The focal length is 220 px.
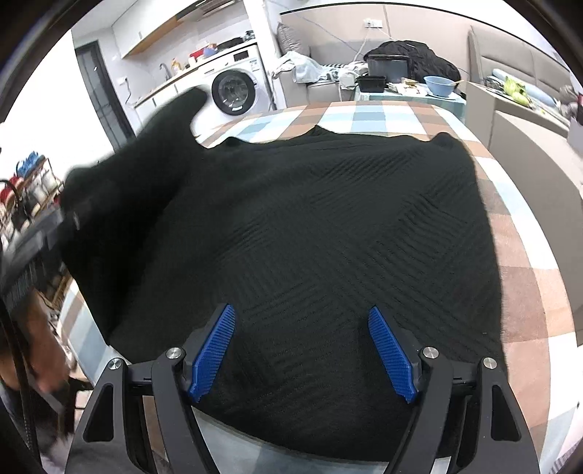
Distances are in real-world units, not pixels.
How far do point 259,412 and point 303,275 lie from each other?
0.286 feet

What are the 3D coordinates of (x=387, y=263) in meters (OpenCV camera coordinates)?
(0.058, 0.008, 0.139)

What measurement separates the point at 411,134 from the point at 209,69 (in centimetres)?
235.2

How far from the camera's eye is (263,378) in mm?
103

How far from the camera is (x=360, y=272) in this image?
0.137 m

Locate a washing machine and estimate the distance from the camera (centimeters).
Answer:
(233,91), 176.7 centimeters

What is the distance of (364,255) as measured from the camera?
146mm

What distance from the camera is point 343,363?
0.332ft

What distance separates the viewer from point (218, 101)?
1.816 metres

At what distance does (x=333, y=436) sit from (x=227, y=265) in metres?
0.135

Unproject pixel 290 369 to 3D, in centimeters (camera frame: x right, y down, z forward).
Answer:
(-0.5, 6.2, 10.5)

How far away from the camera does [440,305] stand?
11.1 cm

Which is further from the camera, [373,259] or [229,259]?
[229,259]

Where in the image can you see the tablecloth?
[521,292]

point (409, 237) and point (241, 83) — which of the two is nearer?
point (409, 237)

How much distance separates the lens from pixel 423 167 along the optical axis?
0.611 feet

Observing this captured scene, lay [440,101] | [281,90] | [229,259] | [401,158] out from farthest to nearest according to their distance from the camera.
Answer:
[281,90], [440,101], [401,158], [229,259]

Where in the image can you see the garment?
[328, 226]

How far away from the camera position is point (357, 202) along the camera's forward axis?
18.2 cm

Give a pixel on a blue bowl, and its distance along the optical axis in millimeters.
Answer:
(439, 85), 754 millimeters

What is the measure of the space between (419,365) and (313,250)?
4.24 inches
